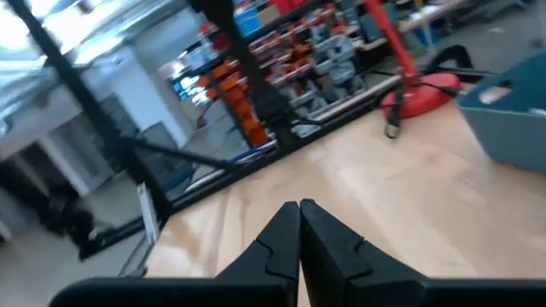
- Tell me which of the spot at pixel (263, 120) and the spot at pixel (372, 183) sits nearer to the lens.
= spot at pixel (372, 183)
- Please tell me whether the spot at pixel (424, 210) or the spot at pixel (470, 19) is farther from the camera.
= spot at pixel (470, 19)
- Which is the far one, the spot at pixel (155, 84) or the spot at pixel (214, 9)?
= spot at pixel (155, 84)
